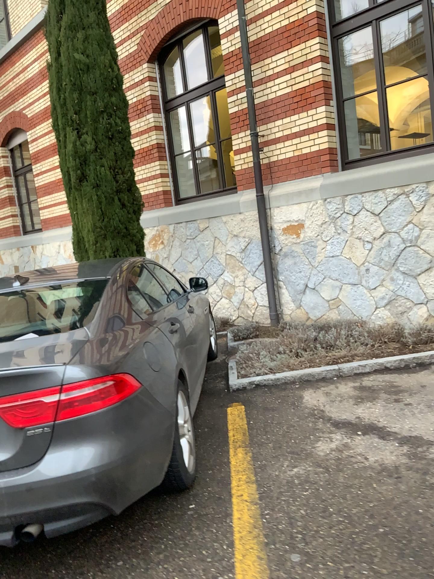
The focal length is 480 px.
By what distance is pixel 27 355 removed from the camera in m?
2.27

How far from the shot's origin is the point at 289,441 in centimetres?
321

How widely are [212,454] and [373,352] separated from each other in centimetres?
218

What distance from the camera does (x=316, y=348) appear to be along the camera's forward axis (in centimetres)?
477

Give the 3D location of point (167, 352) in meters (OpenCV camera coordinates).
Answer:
(-0.28, 0.39, 2.74)

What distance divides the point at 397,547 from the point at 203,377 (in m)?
2.90

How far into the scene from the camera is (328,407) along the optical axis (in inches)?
145

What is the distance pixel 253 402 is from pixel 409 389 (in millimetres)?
1241

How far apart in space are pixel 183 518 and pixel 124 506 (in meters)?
0.31

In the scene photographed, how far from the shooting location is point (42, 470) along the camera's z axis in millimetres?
2021

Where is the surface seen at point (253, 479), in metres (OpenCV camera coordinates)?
(0.21, 1.13, 2.79)

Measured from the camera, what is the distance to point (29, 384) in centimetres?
206

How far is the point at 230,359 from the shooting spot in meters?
4.79

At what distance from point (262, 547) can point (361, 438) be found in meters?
1.17

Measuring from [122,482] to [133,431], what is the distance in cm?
22

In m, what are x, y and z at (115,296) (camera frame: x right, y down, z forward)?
(-0.59, 0.08, 2.84)

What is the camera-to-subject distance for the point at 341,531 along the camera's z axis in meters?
2.21

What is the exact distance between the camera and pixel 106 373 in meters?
2.36
